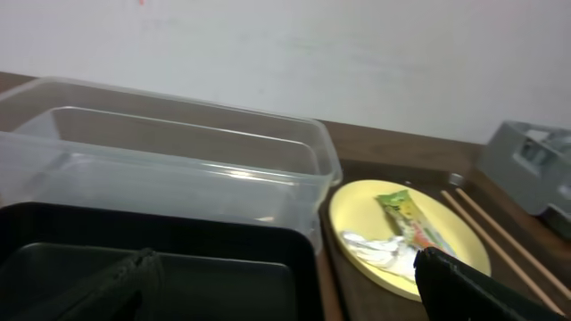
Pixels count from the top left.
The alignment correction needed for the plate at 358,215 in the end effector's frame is 90 millimeters to the right and 152 millimeters down.
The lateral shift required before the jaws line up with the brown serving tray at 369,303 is 78 millimeters to the right.
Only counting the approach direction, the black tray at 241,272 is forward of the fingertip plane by 127 millimeters.
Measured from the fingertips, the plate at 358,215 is 291 millimeters away.
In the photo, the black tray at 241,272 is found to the left of the gripper.
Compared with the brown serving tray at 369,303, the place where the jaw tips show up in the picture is higher.
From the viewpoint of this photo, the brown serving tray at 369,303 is 271 millimeters away.
